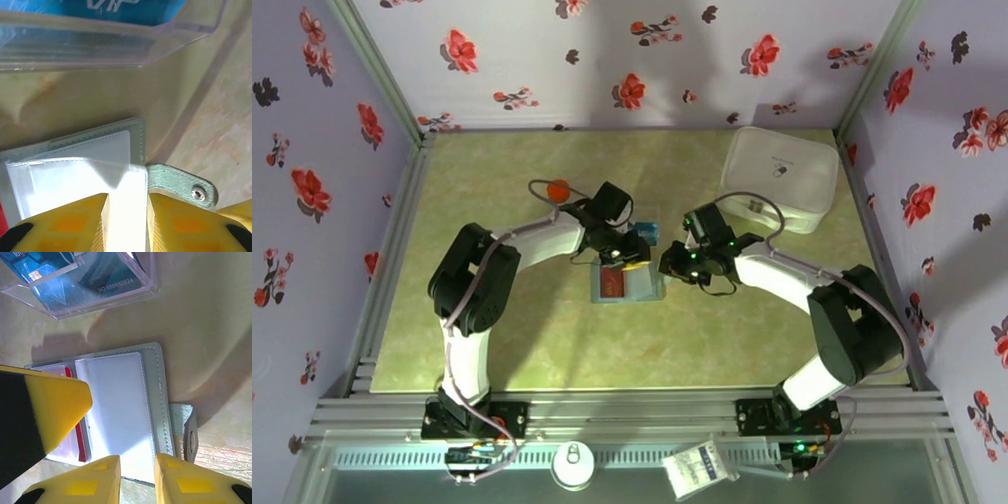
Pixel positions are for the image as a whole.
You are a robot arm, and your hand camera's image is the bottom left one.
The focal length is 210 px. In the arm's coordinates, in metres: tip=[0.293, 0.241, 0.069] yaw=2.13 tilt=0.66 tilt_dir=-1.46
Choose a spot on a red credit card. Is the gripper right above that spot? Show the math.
Red credit card: pixel (82, 446)
Going straight down, the gripper lands at: (185, 425)
Offset right in the picture ≈ -0.089 m
Offset up in the picture ≈ -0.035 m
Picture right, in the arm's axes = (cos(yaw), sin(yaw)) = (cos(2.13), sin(2.13)) = (-0.531, 0.848)
Picture up, in the arm's axes = (-sin(yaw), cos(yaw)) = (-0.848, -0.531)
Move = offset right · picture right + offset up · picture up = -0.089 · (-0.531, 0.848) + (-0.035) · (-0.848, -0.531) = (0.077, -0.057) m
New position = tip + move = (0.293, 0.241) + (0.077, -0.057) = (0.370, 0.184) m
Length of the move = √(0.077² + (-0.057)²) = 0.096 m
Lined up (within 0.02 m)? 0.096 ≥ 0.02, so no
